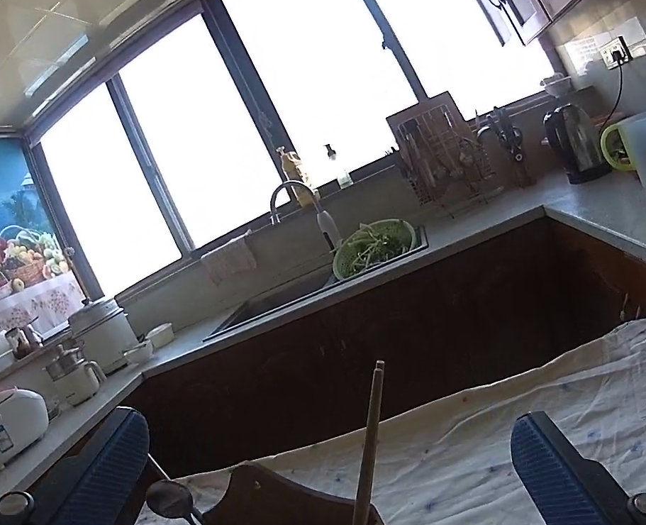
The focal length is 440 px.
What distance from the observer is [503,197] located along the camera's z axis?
1405 millimetres

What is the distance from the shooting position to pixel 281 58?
6.124 ft

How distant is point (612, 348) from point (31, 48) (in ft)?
7.454

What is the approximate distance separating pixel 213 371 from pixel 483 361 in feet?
2.842

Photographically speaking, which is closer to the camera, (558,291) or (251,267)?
(558,291)

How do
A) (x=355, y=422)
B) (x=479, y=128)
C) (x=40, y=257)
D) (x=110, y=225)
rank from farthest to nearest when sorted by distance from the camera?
1. (x=110, y=225)
2. (x=40, y=257)
3. (x=479, y=128)
4. (x=355, y=422)

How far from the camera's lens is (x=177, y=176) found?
82.66 inches

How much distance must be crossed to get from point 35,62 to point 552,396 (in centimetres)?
235.4

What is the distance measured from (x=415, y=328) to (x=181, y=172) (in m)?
1.449

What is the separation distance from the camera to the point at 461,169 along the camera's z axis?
1459mm

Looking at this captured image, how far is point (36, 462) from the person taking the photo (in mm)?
917

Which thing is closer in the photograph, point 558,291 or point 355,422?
point 558,291

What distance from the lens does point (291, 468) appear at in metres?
0.532

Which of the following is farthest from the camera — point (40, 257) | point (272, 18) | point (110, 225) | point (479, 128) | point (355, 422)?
point (110, 225)

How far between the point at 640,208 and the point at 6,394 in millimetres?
1717

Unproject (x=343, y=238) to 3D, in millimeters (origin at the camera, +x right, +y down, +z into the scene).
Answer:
(81, -96, 1723)

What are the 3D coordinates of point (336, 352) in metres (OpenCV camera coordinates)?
(0.040, 0.271, 1.294)

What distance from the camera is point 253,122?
1944 millimetres

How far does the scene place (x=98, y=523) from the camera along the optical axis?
74mm

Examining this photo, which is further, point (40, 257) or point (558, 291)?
point (40, 257)

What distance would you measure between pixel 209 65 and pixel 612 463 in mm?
2162

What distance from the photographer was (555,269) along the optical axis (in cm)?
111.4

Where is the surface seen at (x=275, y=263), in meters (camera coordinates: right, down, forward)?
(-0.200, 0.004, 1.843)
